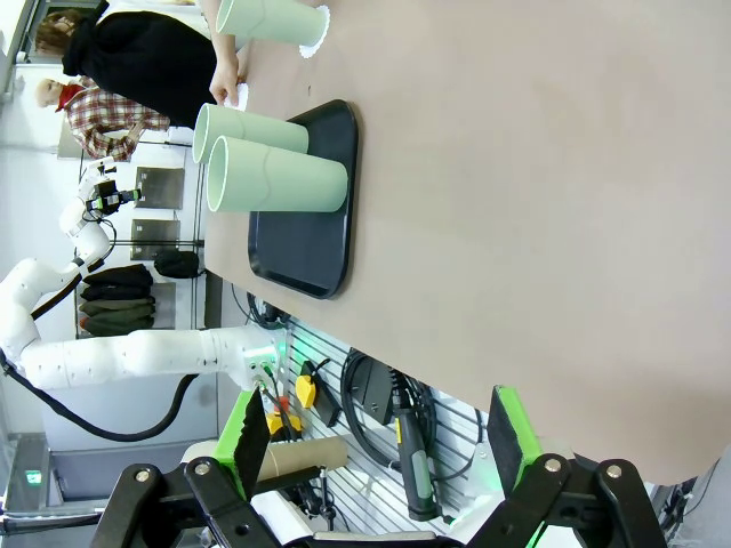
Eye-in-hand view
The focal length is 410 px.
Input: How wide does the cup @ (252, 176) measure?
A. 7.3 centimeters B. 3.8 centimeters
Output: A.
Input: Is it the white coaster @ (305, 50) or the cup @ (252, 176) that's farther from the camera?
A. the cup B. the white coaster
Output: B.
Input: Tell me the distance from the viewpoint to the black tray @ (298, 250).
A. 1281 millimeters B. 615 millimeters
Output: B.
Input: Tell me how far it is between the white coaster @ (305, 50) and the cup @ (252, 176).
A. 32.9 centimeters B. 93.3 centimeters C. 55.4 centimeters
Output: A.
